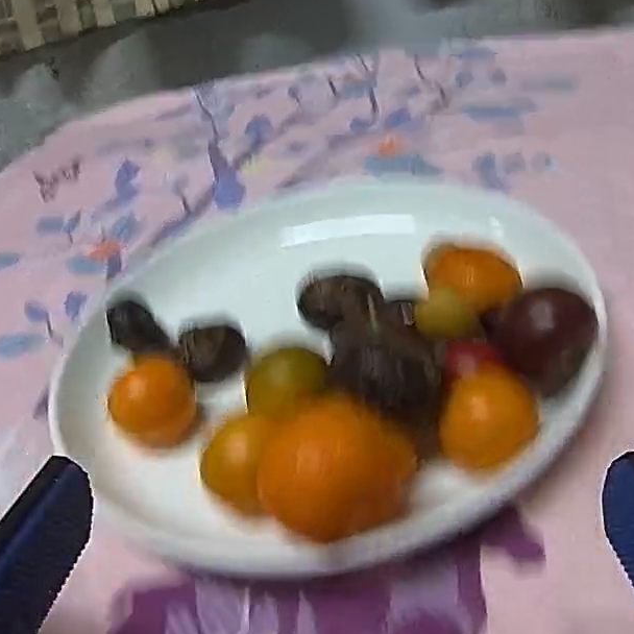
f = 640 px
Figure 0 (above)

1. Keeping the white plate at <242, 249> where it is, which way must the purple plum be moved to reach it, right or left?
left
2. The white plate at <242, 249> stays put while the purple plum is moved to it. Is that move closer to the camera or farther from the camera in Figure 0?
farther
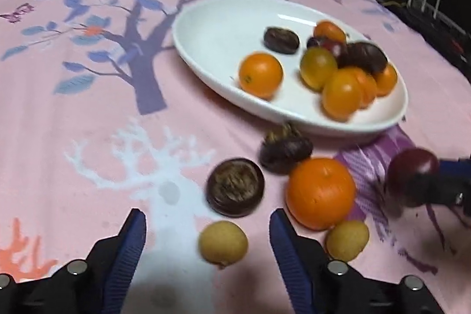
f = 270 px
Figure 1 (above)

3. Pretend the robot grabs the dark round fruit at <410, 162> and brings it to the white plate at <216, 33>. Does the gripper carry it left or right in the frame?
left
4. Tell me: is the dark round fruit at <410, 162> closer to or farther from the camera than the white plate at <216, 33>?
closer
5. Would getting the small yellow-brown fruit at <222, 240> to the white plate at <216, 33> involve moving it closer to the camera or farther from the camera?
farther
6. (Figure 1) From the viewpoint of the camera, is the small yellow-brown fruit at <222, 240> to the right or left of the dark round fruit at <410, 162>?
left
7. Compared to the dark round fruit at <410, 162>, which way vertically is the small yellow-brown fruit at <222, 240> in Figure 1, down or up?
down
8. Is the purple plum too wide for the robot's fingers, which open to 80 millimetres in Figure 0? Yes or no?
no
